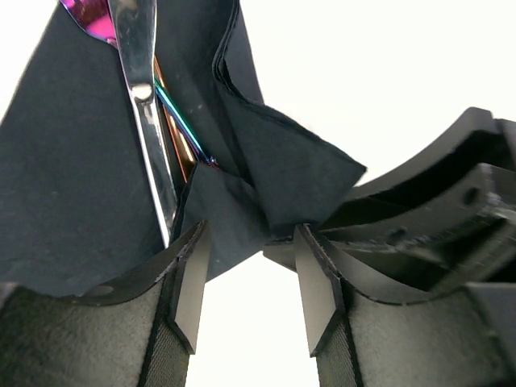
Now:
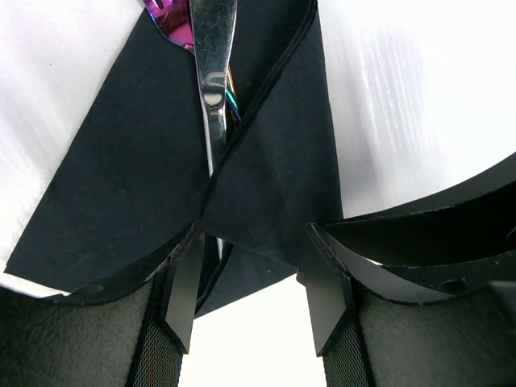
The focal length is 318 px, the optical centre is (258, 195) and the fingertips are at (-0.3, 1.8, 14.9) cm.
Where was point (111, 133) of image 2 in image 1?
[35, 133]
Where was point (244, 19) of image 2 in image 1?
[166, 11]
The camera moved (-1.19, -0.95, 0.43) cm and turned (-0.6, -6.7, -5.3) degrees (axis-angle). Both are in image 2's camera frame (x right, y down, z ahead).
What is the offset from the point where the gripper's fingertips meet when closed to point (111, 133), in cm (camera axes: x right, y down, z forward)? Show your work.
In image 1: (35, 133)
Lens distortion: small
Without the rotation = (35, 133) rotated by (0.6, 6.7, 5.3) degrees = (92, 117)
Shift in x = 92 - 111 = -19 px
Pixels from centre = 92 - 258 = -166 px
Depth = (focal length · move right - pixels from centre · move ahead) / shift = (318 · (-1.19) - (-166) · 0.43) / (-19) = (-378.42 - (-71.38)) / (-19) = -307.04 / (-19) = 16.2 cm
Right of the camera = (x - centre x) · depth / focal length = (111 - 258) · 16.2 / 318 = -7.5 cm
Down from the camera = (y - centre y) · depth / focal length = (133 - 195) · 16.2 / 318 = -3.2 cm
From the fingertips = (right, down, depth) - fingertips = (-7.5, -3.2, 16.2) - (-0.3, 1.8, 14.9) = (-7.2, -5.0, 1.3) cm
Between the fingers? no
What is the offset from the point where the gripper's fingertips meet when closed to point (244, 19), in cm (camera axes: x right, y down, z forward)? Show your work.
In image 1: (166, 11)
Lens distortion: small, but the shift is too small to rely on once the turn is undone
Estimated depth ≈ 16.0 cm
Right of the camera = (x - centre x) · depth / focal length = (244 - 258) · 16.0 / 318 = -0.7 cm
Down from the camera = (y - centre y) · depth / focal length = (19 - 195) · 16.0 / 318 = -8.9 cm
From the fingertips = (right, down, depth) - fingertips = (-0.7, -8.9, 16.0) - (-0.3, 1.8, 14.9) = (-0.4, -10.7, 1.1) cm
Between the fingers? no
